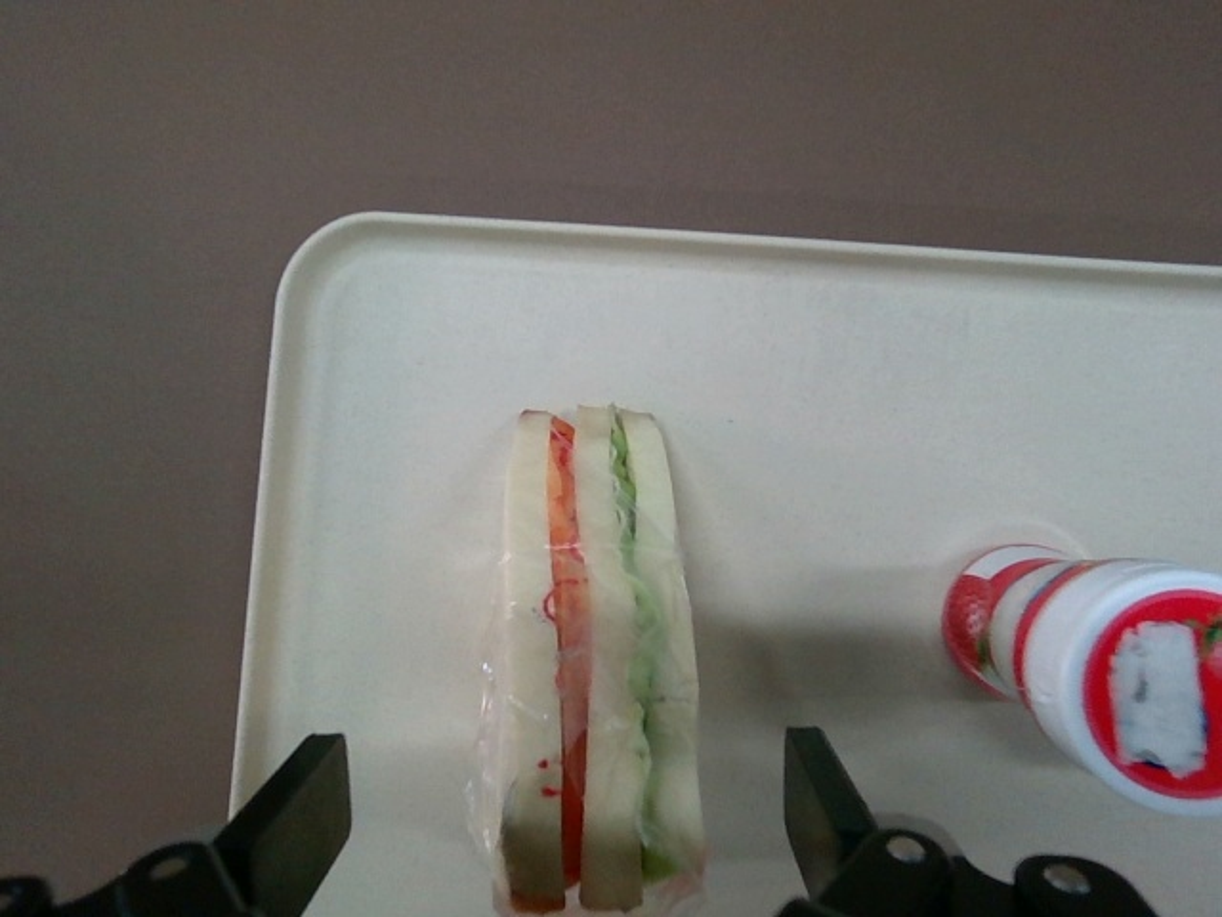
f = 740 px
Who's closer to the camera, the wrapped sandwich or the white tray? wrapped sandwich
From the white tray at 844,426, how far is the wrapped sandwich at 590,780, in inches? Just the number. 5.7
